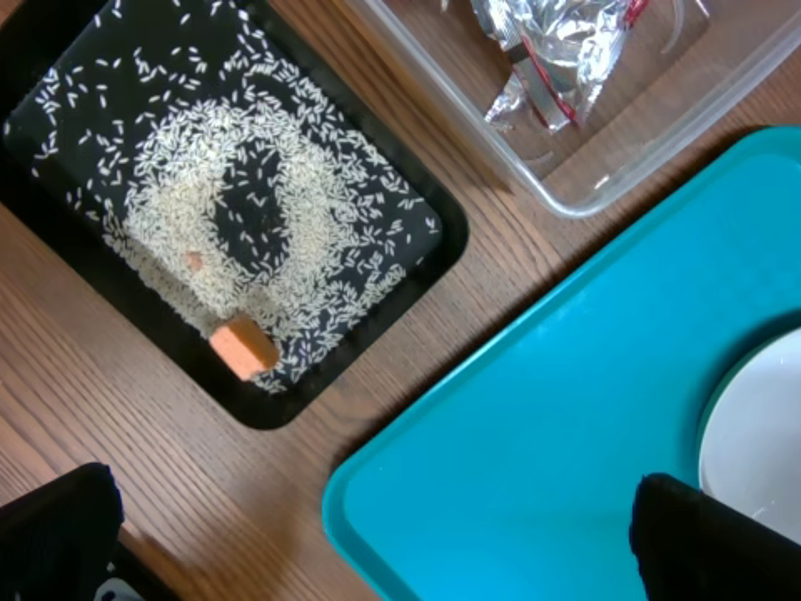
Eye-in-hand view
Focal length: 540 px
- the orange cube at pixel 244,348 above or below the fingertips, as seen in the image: above
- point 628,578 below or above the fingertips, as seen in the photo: below
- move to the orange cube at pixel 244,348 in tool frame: 0.079 m to the left, 0.095 m down, 0.207 m forward
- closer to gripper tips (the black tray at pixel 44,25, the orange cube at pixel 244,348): orange cube
